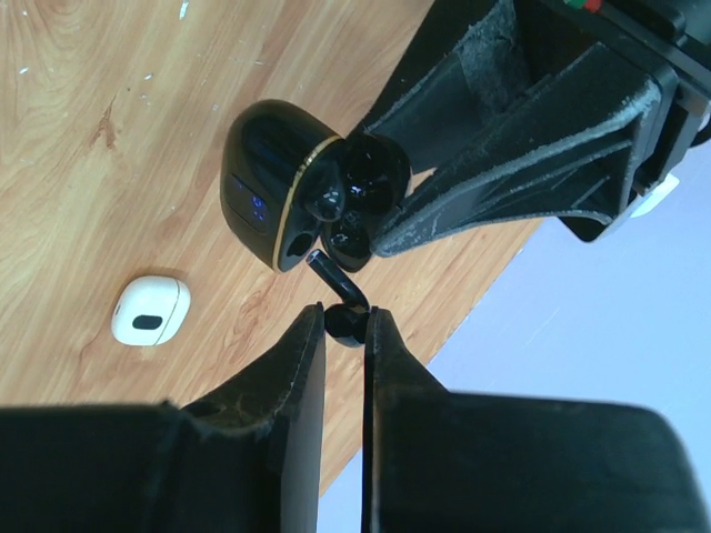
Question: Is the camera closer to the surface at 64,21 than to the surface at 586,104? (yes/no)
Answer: No

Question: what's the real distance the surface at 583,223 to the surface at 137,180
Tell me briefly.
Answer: ~0.247 metres

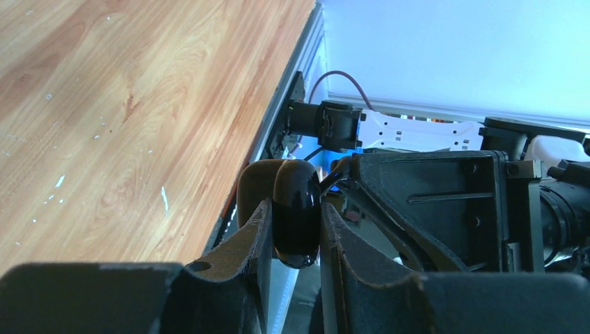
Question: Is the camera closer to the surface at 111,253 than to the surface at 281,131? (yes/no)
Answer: Yes

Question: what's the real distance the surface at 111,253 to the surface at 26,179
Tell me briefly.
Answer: ~0.094 metres

